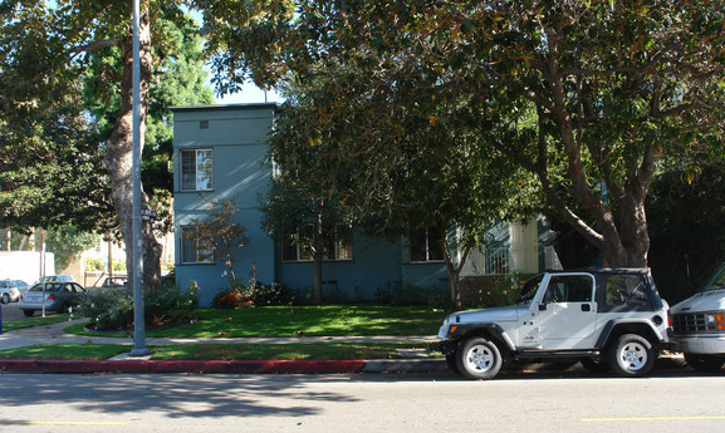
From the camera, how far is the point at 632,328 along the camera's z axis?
32.5 ft

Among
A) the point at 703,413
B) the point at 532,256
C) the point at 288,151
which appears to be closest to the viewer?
the point at 703,413

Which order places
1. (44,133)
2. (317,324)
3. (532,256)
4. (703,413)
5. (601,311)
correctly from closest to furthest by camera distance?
1. (703,413)
2. (601,311)
3. (317,324)
4. (532,256)
5. (44,133)

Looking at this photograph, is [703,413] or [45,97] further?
[45,97]

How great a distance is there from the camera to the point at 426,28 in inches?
400

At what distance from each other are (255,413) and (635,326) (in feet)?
20.2

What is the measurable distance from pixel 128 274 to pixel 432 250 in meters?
11.2

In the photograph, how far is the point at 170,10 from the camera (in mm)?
17409

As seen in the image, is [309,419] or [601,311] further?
[601,311]

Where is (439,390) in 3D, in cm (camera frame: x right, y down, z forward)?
(113, 258, 916)

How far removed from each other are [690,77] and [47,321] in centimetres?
2052

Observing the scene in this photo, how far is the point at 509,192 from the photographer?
52.6 ft

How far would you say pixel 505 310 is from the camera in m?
9.95

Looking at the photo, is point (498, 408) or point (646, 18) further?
point (646, 18)

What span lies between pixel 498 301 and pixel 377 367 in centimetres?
864

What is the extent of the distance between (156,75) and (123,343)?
11935 millimetres

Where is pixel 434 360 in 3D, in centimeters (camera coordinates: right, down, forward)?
(133, 269, 1152)

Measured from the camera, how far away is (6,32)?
16.9 m

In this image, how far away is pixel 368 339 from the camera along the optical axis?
46.7 feet

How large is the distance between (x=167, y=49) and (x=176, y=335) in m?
10.8

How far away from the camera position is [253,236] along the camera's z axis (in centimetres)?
2443

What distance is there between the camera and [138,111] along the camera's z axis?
13034 millimetres

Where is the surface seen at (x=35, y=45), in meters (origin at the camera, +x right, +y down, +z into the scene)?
(-9.09, -4.76, 17.30)
